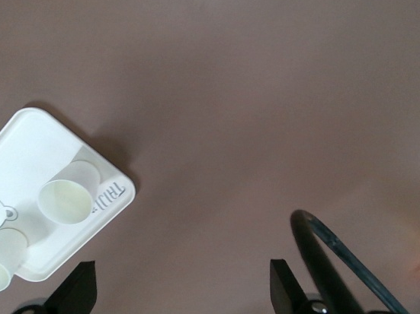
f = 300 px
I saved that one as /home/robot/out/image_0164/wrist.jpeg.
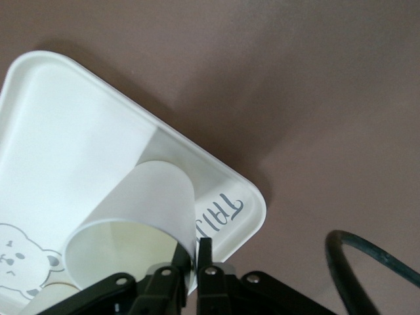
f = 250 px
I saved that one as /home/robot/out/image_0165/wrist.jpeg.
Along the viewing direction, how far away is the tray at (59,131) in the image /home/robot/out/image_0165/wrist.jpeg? The camera depth at the tray at (59,131) in the image /home/robot/out/image_0165/wrist.jpeg is 199 mm.
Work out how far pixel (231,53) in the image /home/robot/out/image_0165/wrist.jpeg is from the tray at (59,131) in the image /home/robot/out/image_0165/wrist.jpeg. The real-world distance between pixel (231,53) in the image /home/robot/out/image_0165/wrist.jpeg and the tray at (59,131) in the image /home/robot/out/image_0165/wrist.jpeg is approximately 145 mm.
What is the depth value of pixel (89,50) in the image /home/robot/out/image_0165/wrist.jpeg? The range from the camera to pixel (89,50) in the image /home/robot/out/image_0165/wrist.jpeg is 176 mm.
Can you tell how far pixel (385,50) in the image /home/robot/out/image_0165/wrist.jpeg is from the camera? The z-distance from the camera to pixel (385,50) in the image /home/robot/out/image_0165/wrist.jpeg is 165 mm.
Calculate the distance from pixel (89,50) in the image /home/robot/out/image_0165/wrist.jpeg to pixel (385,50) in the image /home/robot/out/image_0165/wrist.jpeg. The 3D distance between pixel (89,50) in the image /home/robot/out/image_0165/wrist.jpeg and pixel (385,50) in the image /home/robot/out/image_0165/wrist.jpeg comes to 200 mm.
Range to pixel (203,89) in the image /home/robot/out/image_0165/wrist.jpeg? Pixel (203,89) in the image /home/robot/out/image_0165/wrist.jpeg lies at roughly 183 mm from the camera.
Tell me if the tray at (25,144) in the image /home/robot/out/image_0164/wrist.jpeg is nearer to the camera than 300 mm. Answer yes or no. no
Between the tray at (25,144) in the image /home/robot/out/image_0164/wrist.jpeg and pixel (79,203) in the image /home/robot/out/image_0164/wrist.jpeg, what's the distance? The tray at (25,144) in the image /home/robot/out/image_0164/wrist.jpeg and pixel (79,203) in the image /home/robot/out/image_0164/wrist.jpeg sit about 135 mm from each other.
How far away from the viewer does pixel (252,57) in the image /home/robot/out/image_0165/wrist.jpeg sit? Pixel (252,57) in the image /home/robot/out/image_0165/wrist.jpeg sits 172 mm from the camera.
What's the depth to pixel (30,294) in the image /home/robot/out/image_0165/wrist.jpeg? The depth of pixel (30,294) in the image /home/robot/out/image_0165/wrist.jpeg is 290 mm.
